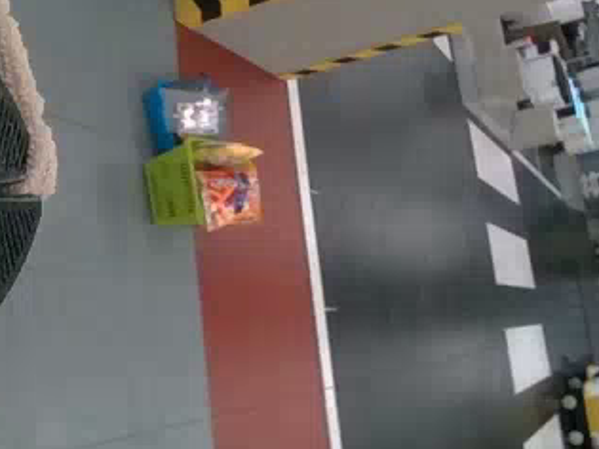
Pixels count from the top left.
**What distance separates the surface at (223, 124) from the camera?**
About 2.397 m.

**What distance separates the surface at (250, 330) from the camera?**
About 2.609 m.

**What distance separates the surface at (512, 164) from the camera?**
About 8.215 m.

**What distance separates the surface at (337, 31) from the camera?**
About 2.764 m.

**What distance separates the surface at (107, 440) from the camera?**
About 1.887 m.

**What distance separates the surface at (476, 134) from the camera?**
About 6.849 m.

